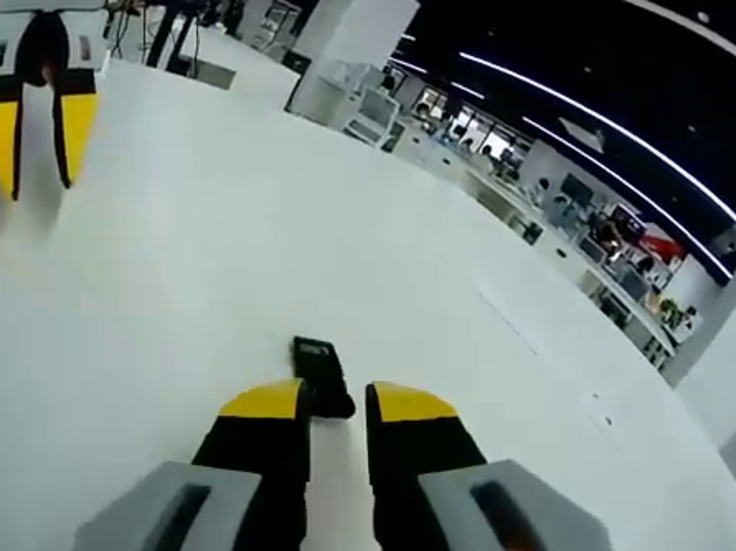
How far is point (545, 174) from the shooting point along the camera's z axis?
470.1 centimetres

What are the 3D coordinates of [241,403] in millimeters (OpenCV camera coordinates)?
(-36, 39, 94)

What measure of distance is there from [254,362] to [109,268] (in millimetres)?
78

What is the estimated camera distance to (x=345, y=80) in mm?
3827

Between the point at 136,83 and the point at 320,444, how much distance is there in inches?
18.65

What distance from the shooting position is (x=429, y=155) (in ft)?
9.234

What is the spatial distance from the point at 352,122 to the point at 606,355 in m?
3.335

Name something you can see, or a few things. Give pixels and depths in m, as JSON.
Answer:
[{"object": "white table", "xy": [147, 302], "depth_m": 0.125}, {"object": "small black plastic buckle", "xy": [322, 375], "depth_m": 0.144}]

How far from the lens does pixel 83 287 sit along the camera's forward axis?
107 millimetres

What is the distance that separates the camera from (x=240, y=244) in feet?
0.642

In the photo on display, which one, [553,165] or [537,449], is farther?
[553,165]

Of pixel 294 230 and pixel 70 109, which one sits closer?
pixel 70 109

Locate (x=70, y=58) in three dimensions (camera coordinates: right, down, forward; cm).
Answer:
(-16.0, -11.2, 10.7)

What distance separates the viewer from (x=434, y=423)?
87mm

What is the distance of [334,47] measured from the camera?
3.955m

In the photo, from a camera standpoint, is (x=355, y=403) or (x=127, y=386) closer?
(x=127, y=386)

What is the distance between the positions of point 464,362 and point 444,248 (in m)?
0.203

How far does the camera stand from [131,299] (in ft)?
0.394
